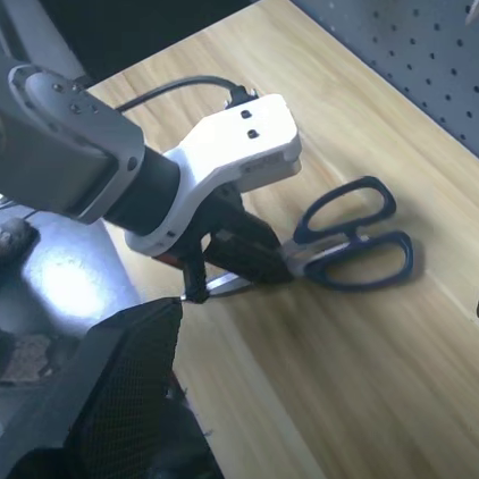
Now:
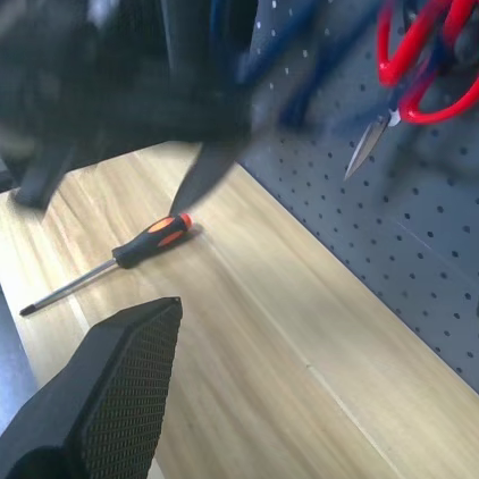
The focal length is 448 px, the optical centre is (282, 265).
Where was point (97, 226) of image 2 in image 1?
[174, 121]
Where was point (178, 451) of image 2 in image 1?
[282, 357]
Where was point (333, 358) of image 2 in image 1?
[448, 253]
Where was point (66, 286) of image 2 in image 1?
hidden
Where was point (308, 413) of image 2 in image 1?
[421, 317]
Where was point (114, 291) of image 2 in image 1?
hidden
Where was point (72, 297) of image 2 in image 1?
hidden
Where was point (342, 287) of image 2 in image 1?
[457, 169]
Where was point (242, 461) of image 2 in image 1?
[350, 368]
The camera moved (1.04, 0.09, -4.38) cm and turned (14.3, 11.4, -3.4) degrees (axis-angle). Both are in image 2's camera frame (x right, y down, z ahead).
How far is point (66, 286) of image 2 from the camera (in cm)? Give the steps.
Same point in image 1: hidden, so can't triangulate
Depth by eye ≈ 41.3 cm
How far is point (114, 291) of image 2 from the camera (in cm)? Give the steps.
Same point in image 1: hidden, so can't triangulate
Depth by eye ≈ 41.7 cm
